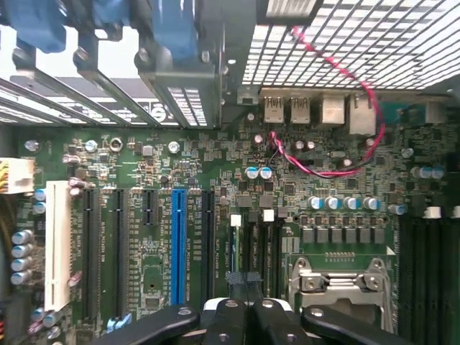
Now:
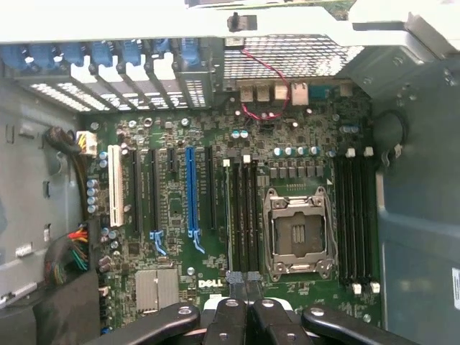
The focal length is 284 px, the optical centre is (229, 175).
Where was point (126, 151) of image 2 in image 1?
[78, 190]
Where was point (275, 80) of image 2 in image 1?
[324, 92]
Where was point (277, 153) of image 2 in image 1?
[316, 205]
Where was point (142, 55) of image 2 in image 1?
[69, 29]
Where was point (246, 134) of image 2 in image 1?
[269, 174]
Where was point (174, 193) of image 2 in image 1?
[151, 258]
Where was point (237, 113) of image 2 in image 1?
[257, 139]
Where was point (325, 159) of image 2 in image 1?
[386, 216]
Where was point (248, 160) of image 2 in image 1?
[271, 218]
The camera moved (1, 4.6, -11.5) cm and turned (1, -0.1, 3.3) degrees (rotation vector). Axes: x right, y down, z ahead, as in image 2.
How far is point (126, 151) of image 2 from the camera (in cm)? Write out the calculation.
In image 1: (78, 190)
Lens distortion: small
Corrected for the turn = (78, 190) rotated by (-1, 0.1, -3.3) degrees = (80, 204)
Shift in y = 204 - 151 = 53 px
Pixels from centre = 204 - 175 = 29 px
Depth = (focal length × move down - pixels from centre × move ahead) / shift = (284 × 4.6 - 29 × (-11.5)) / 53 = (1306.4 - (-333.5)) / 53 = 1639.9 / 53 = 30.9 cm
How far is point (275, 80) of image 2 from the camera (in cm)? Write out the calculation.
In image 1: (324, 92)
Lens distortion: small
Corrected for the turn = (324, 92) rotated by (-1, 0.1, -3.3) degrees = (319, 92)
Shift in x = 319 - 275 = 44 px
Pixels from centre = 319 - 229 = 90 px
Depth = (focal length × move right - pixels from centre × move ahead) / shift = (284 × 1 - 90 × (-11.5)) / 44 = (284 - (-1035)) / 44 = 1319 / 44 = 30.0 cm
